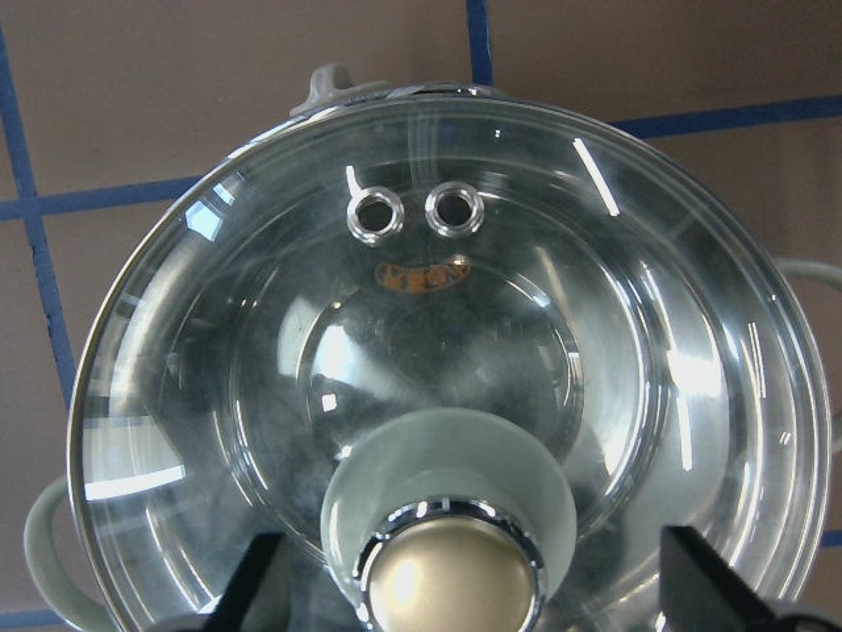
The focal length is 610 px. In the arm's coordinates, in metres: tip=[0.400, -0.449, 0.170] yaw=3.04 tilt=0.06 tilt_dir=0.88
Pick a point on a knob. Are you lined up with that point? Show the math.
Knob: pixel (449, 579)
Spot straight below the gripper: (470, 540)
Offset right in the picture ~ -0.005 m
Offset up in the picture ~ 0.002 m
Picture right, in the arm's axes = (cos(yaw), sin(yaw)) = (cos(3.04), sin(3.04)) = (-0.995, 0.101)
Picture up, in the arm's axes = (-sin(yaw), cos(yaw)) = (-0.101, -0.995)
Move = offset right * picture right + offset up * picture up = -0.005 * (-0.995, 0.101) + 0.002 * (-0.101, -0.995) = (0.005, -0.002) m
Target = tip + move = (0.400, -0.449) + (0.005, -0.002) = (0.405, -0.451) m
Distance to move = sqrt(0.005**2 + (-0.002)**2) = 0.005 m
Lined up (within 0.02 m)? 0.005 < 0.02, so yes
